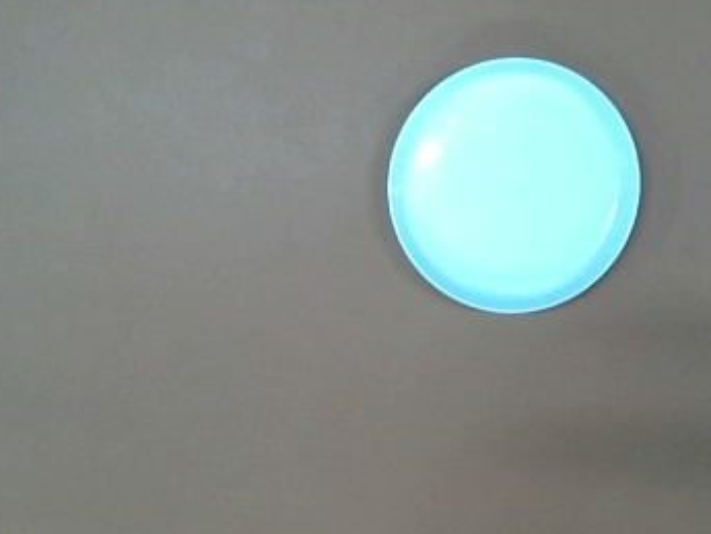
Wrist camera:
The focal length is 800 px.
Operator: Does the light blue plate fit in 420 mm of space side to side? True or false?
Robot: True.
Operator: What's the distance from my viewpoint to the light blue plate?
Robot: 600 mm.
